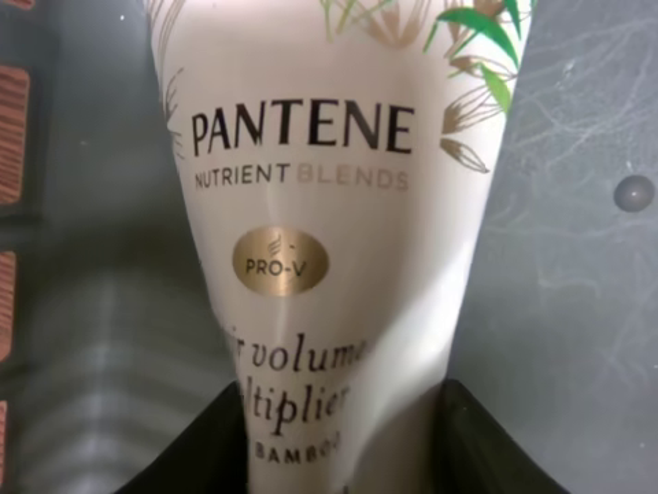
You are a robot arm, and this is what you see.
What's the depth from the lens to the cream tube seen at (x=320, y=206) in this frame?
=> 6.3 centimeters
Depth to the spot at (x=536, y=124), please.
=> 8.4 centimeters
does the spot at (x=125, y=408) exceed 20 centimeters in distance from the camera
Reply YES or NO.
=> NO
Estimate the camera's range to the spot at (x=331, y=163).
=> 6.2 centimeters
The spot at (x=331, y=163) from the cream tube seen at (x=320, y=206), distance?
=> 0.6 centimeters
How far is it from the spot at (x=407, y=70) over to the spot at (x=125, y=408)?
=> 10.2 centimeters
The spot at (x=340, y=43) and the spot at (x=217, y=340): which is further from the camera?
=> The spot at (x=217, y=340)
